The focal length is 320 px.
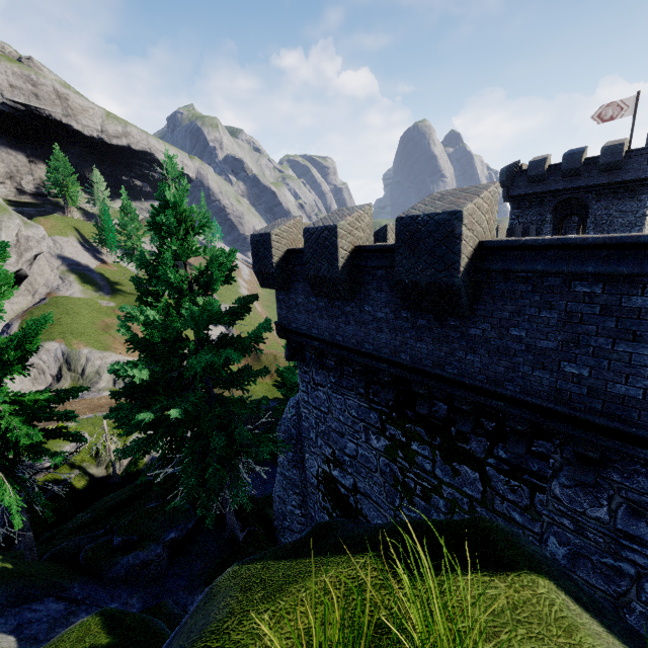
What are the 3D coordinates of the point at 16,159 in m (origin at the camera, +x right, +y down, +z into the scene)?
(-57.02, -30.53, 60.12)

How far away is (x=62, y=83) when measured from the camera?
219 ft

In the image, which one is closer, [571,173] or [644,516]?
[644,516]

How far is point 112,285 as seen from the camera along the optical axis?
5466cm

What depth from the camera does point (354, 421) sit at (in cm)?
978

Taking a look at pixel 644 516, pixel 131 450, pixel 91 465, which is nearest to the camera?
pixel 644 516

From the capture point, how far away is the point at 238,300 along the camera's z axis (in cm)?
1134

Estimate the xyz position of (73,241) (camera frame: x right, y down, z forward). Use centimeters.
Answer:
(-4380, -1442, 5662)

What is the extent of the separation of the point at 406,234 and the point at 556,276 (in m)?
2.45

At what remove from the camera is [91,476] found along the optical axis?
20844 mm

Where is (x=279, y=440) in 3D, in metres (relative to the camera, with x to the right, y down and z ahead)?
(-1.73, 4.59, 12.72)

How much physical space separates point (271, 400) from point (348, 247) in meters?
34.3

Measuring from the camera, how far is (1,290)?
9.68 meters

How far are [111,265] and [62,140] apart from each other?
27.8 meters

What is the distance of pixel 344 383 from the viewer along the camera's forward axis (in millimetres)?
9828

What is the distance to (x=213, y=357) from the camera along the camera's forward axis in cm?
858

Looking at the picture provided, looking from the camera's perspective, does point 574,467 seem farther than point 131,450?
No

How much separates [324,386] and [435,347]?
16.3 feet

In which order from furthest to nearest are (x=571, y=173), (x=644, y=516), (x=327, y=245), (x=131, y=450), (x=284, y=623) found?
(x=571, y=173) → (x=131, y=450) → (x=327, y=245) → (x=644, y=516) → (x=284, y=623)

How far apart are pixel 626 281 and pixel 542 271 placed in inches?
36.9

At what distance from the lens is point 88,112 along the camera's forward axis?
214ft

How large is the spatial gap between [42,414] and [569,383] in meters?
12.5

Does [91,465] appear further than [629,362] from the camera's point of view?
Yes
